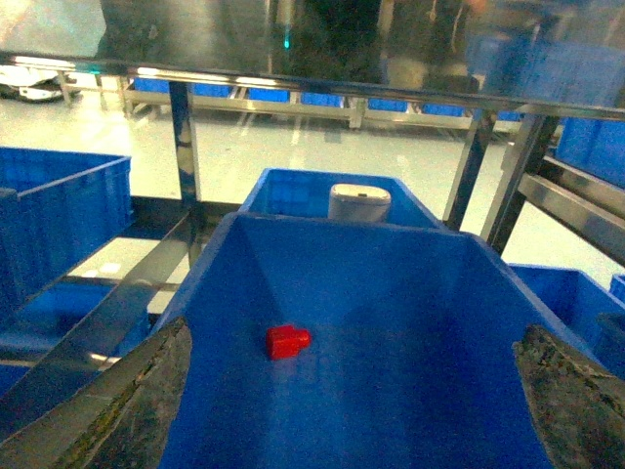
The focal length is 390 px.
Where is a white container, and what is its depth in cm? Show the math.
Position in the image: (354, 202)
Edges: (329, 200), (389, 205)
Size in pixels = √((389 − 329)² + (205 − 200)²) = 60 px
Actual size ≈ 13.1 cm
Depth = focal length × actual size ÷ size in pixels = 390 × 13.1 ÷ 60 = 85.2 cm
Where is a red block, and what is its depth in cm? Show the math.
Position in the image: (285, 339)
Edges: (267, 345), (310, 336)
Size in pixels = √((310 − 267)² + (345 − 336)²) = 44 px
Actual size ≈ 5.9 cm
Depth = focal length × actual size ÷ size in pixels = 390 × 5.9 ÷ 44 = 52.3 cm
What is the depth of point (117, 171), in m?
0.872
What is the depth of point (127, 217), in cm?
94.9
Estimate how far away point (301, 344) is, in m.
0.537
